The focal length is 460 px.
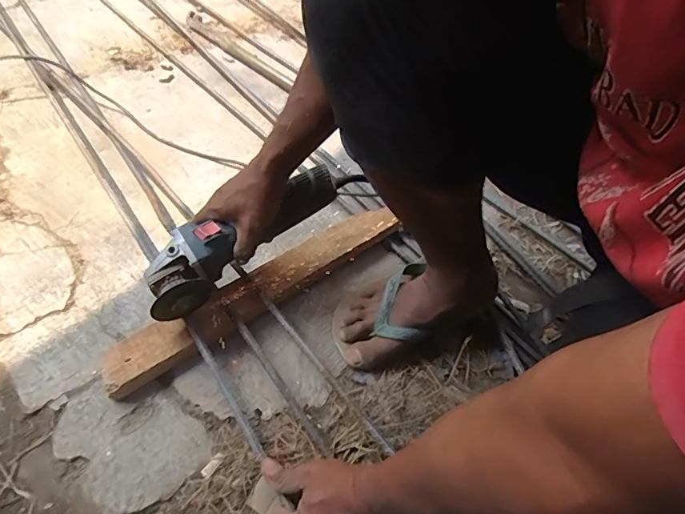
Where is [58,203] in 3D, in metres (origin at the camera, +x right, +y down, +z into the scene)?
(-0.463, -0.087, 0.751)

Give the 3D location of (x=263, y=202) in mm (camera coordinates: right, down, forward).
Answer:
(-92, -64, 539)

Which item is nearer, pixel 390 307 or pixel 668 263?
pixel 668 263

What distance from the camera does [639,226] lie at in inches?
10.65

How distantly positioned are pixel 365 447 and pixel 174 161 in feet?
2.001

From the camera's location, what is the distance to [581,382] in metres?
0.228

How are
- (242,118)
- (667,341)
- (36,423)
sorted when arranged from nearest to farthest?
1. (667,341)
2. (36,423)
3. (242,118)

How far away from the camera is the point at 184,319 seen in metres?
0.582

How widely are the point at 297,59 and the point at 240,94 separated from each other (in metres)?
0.236

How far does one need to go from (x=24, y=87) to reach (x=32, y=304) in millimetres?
591

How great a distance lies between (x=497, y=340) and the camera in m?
0.684

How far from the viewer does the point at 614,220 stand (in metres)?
0.290

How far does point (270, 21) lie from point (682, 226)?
1318mm

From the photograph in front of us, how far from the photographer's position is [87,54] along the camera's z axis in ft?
3.500

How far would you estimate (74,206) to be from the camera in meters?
0.748

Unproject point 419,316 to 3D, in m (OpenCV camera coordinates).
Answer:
(0.102, 0.079, 0.610)

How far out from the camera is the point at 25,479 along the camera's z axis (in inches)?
19.43

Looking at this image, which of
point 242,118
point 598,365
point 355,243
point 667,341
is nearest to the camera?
point 667,341

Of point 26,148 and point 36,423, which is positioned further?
point 26,148

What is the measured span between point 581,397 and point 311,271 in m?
0.469

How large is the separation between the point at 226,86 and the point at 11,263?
0.589 metres

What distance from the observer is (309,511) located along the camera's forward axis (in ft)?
1.433

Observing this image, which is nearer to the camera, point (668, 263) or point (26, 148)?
point (668, 263)
